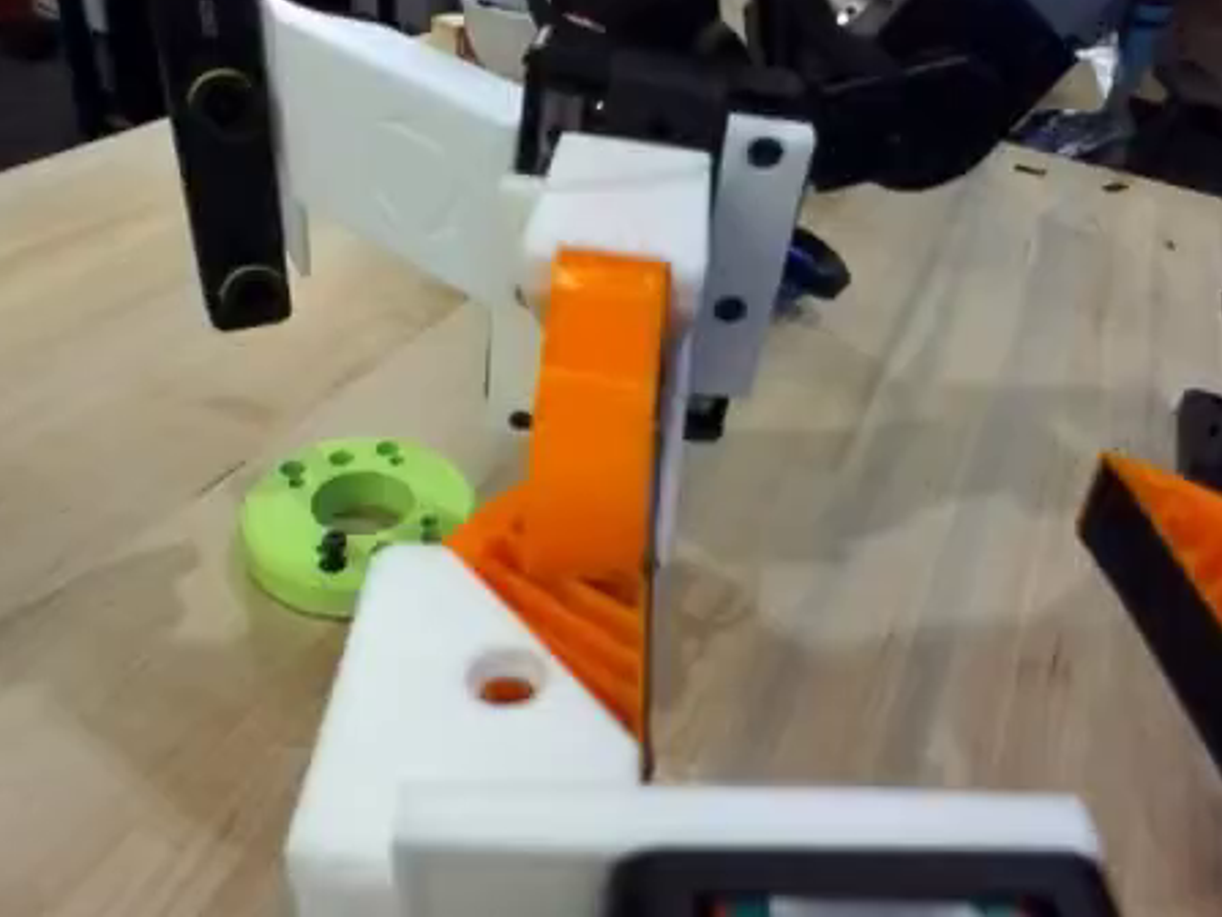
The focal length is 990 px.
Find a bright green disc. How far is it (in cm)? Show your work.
Position in the image: (361, 495)
Edges: (260, 582), (423, 450)
Size in pixels = sqrt((423 - 260)**2 + (582 - 450)**2) = 210 px
Real size ~ 8.5 cm
Depth = focal length * real size / size in pixels = 990 * 8.5 / 210 = 40.1 cm
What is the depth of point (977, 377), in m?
0.56
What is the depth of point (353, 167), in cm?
27.5
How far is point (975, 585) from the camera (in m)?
0.42
